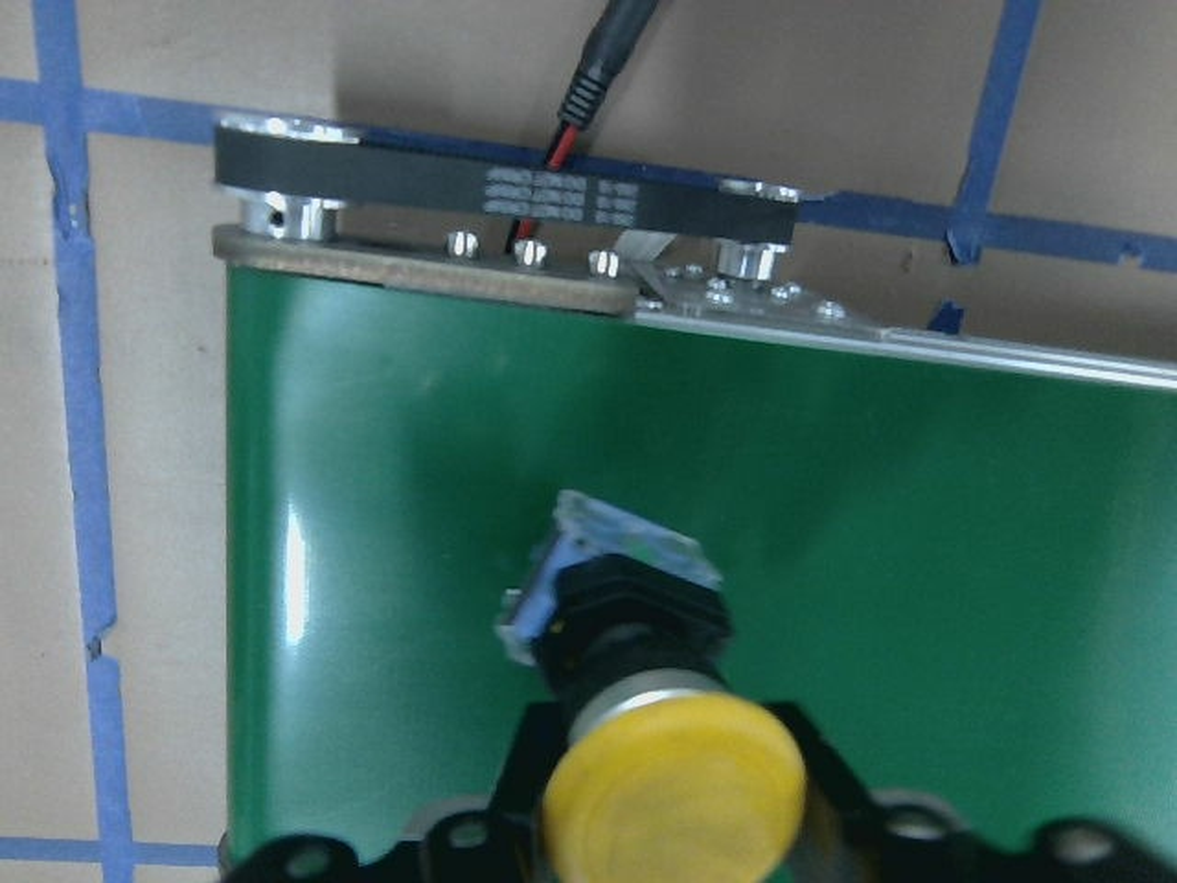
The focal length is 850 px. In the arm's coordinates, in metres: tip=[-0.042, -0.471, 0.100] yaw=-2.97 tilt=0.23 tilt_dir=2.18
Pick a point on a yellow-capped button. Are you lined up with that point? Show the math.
Yellow-capped button: at (685, 790)
Where the gripper would land: (659, 750)
Gap right in the picture ~ -0.001 m
Gap up in the picture ~ 0.015 m, ignoring height (the point only appears below the landing spot because of the viewpoint)
Picture right, in the arm's axes = (cos(yaw), sin(yaw)) = (cos(-2.97), sin(-2.97)) = (-0.985, -0.171)
Picture up, in the arm's axes = (-sin(yaw), cos(yaw)) = (0.171, -0.985)
Move = gap right * picture right + gap up * picture up = -0.001 * (-0.985, -0.171) + 0.015 * (0.171, -0.985) = (0.004, -0.015) m
Goal = tip + move = (-0.042, -0.471) + (0.004, -0.015) = (-0.038, -0.486) m
Distance to move = sqrt(0.004**2 + (-0.015)**2) = 0.016 m
Lined up (within 0.02 m)? 0.016 < 0.02, so yes
